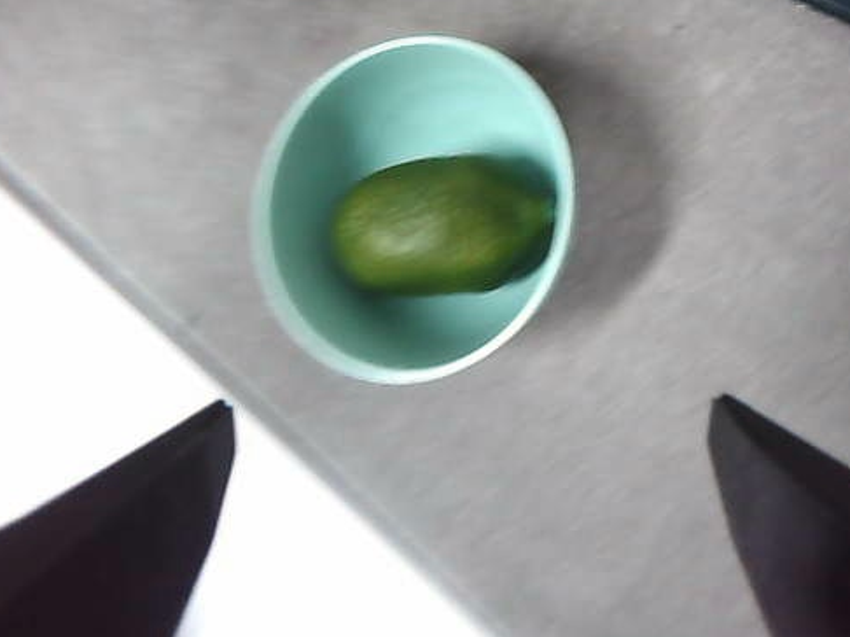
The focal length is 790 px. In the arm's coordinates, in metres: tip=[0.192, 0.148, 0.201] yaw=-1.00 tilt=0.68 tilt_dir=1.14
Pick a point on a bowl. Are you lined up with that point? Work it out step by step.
Bowl: pixel (406, 86)
Going straight down, the gripper lands at: (668, 404)
Offset right in the image ≈ -0.088 m
Offset up in the image ≈ 0.120 m
Image right, in the arm's axes = (cos(yaw), sin(yaw)) = (cos(-1.00), sin(-1.00)) = (0.540, -0.841)
Image up, in the arm's axes = (-sin(yaw), cos(yaw)) = (0.841, 0.540)
Move = offset right × image right + offset up × image up = -0.088 × (0.540, -0.841) + 0.120 × (0.841, 0.540) = (0.053, 0.139) m
Target = tip + move = (0.192, 0.148) + (0.053, 0.139) = (0.245, 0.287) m
Length of the move = √(0.053² + 0.139²) = 0.149 m
Lined up (within 0.02 m)? 0.149 ≥ 0.02, so no
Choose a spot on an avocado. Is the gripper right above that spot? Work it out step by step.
Avocado: pixel (438, 223)
Going straight down, the gripper lands at: (668, 404)
Offset right in the image ≈ -0.070 m
Offset up in the image ≈ 0.063 m
Image right, in the arm's axes = (cos(yaw), sin(yaw)) = (cos(-1.00), sin(-1.00)) = (0.540, -0.841)
Image up, in the arm's axes = (-sin(yaw), cos(yaw)) = (0.841, 0.540)
Move = offset right × image right + offset up × image up = -0.070 × (0.540, -0.841) + 0.063 × (0.841, 0.540) = (0.015, 0.093) m
Target = tip + move = (0.192, 0.148) + (0.015, 0.093) = (0.207, 0.241) m
Length of the move = √(0.015² + 0.093²) = 0.094 m
Lined up (within 0.02 m)? 0.094 ≥ 0.02, so no
